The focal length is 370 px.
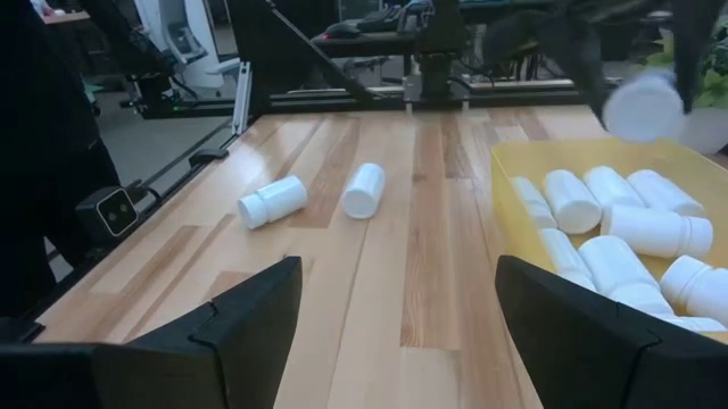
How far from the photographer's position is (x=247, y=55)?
0.724m

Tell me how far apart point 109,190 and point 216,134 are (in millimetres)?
304

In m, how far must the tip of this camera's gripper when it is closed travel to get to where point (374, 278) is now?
0.227

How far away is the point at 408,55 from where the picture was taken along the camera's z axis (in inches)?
28.22

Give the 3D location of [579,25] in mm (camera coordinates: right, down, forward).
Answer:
(145, -123, 248)

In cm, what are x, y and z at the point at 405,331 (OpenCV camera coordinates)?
(3.1, 9.5, 28.1)

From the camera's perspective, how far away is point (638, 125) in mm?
236

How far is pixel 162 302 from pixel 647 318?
352 millimetres

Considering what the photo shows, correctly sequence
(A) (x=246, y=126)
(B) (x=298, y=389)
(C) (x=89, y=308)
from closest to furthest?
(B) (x=298, y=389) → (C) (x=89, y=308) → (A) (x=246, y=126)

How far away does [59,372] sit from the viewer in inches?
1.40

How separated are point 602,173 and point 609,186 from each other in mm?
28

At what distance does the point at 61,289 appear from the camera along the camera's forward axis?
347 millimetres

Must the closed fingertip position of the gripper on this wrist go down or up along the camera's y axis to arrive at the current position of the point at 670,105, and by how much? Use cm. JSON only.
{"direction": "up", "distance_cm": 8.2}

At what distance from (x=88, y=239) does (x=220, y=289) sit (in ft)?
0.798

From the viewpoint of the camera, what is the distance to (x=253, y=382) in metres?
0.073

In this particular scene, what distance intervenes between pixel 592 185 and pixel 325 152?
36.2 centimetres

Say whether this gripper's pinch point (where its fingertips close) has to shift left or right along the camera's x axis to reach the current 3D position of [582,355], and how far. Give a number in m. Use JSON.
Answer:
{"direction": "right", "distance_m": 0.030}

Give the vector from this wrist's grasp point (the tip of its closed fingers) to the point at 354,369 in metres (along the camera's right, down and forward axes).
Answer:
(-0.018, 0.096, 0.148)

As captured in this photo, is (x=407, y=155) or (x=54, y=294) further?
(x=407, y=155)

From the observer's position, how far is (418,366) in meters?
0.255

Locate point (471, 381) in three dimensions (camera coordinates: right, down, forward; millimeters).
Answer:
(70, 116, 243)

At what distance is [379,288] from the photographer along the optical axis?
0.321 meters

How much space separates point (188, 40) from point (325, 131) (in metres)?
3.561

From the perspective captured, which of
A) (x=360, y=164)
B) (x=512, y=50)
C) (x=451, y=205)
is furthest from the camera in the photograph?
(x=360, y=164)

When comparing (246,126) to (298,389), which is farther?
(246,126)

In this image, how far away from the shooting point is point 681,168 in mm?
360

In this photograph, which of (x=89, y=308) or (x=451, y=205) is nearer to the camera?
(x=89, y=308)
